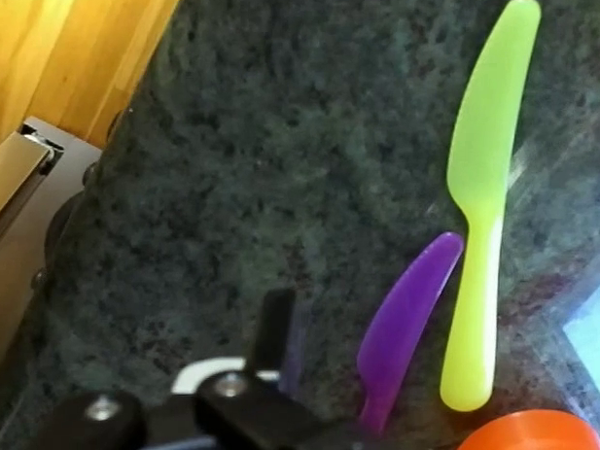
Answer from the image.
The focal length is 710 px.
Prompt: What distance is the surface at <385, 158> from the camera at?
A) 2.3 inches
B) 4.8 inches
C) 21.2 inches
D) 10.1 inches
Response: D

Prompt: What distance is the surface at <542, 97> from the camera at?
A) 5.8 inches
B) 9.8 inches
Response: B

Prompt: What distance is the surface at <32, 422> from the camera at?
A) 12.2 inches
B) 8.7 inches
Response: A

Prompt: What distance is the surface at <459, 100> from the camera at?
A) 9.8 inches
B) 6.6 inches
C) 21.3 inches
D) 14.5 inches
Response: A

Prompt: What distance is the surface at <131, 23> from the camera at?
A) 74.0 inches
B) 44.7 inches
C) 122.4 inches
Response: B

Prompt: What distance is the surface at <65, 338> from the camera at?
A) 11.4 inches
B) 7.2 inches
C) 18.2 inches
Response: A

